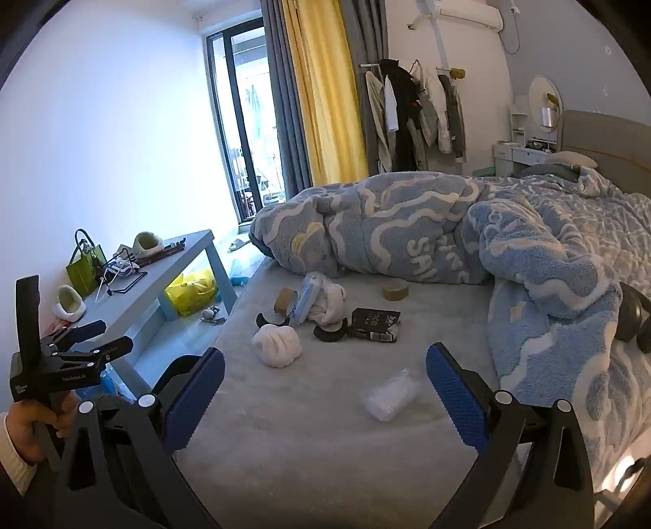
camera to point (284, 96) distance pls
(in mm) Roughly is fine. Say it as you would aloud.
One thousand six hundred twenty-five millimetres.

Looking at this photo, is the white wad at pixel (278, 346) or the grey bed sheet at pixel (317, 431) farther from where the picture was taken?
The white wad.

Depth reading at the brown tape roll at pixel (396, 291)? (in mm) Roughly is fine. Say it as you would aloud.
Four hundred fifteen millimetres.

Which one is more in the foreground, the black packet at pixel (374, 324) or the rumpled blue quilt at pixel (467, 227)?
The black packet.

Depth estimate for the blue packet at pixel (305, 299), please. (in mm) Roughly is fine. Say it as you would aloud.
Three hundred sixty-seven millimetres.

I need to know if point (417, 328) is closer than 200 millimetres to the camera. (yes/no)
No.

What's the distance from my viewpoint to point (269, 118)? (in mm) Roughly is fine. Say it as you would aloud.
Two thousand sixty-three millimetres.

Work out how far point (346, 119) is from the camera's viewpoint. (in mm) Roughly is fine. Say it as you would aloud.
One thousand seven hundred twenty-four millimetres.

